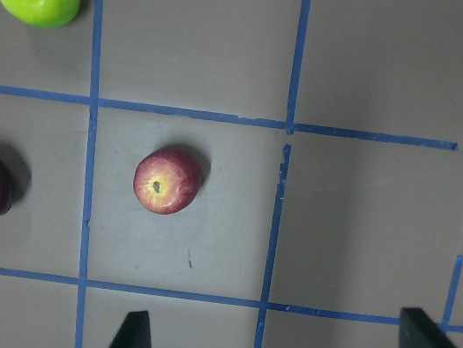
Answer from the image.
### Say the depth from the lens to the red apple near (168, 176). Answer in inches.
Roughly 17.7 in.

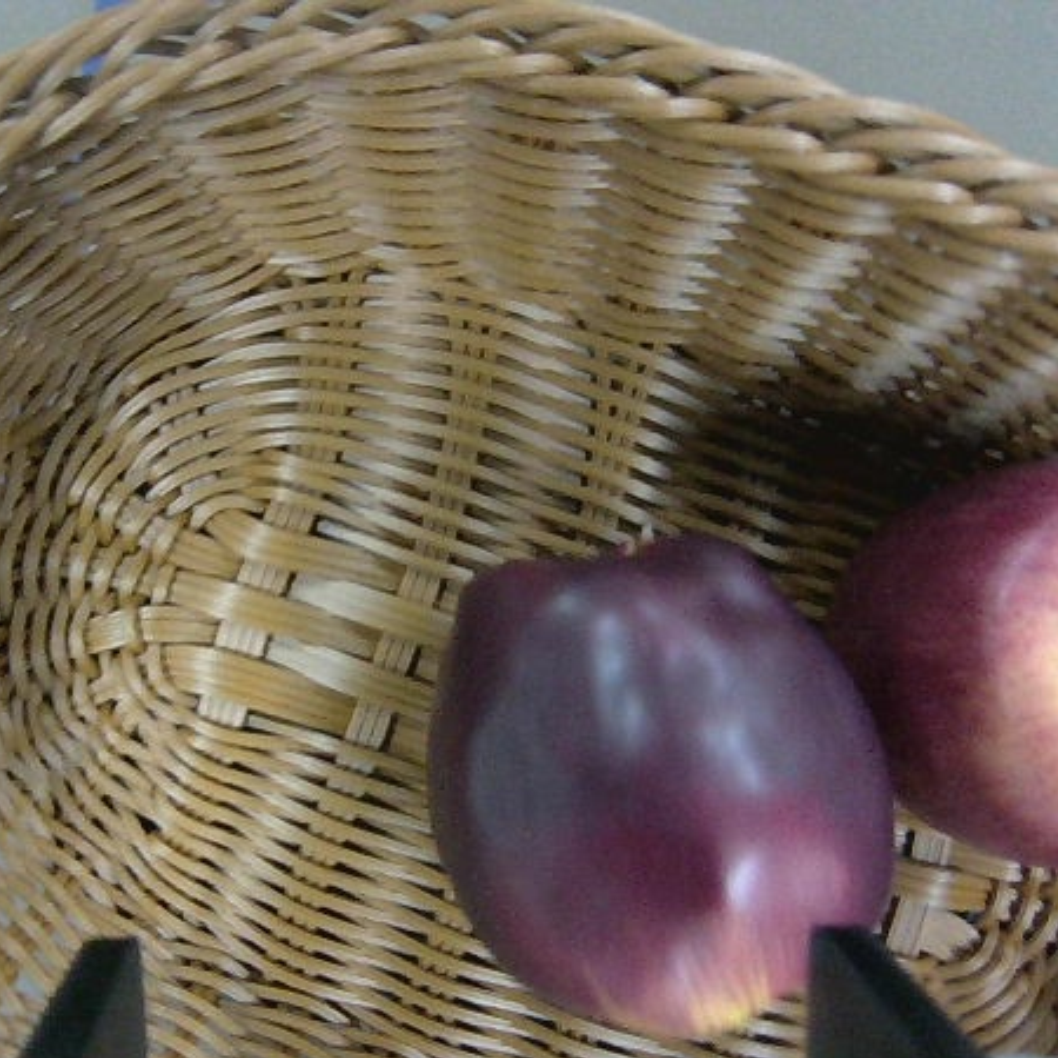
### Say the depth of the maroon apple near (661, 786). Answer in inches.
Roughly 6.8 in.

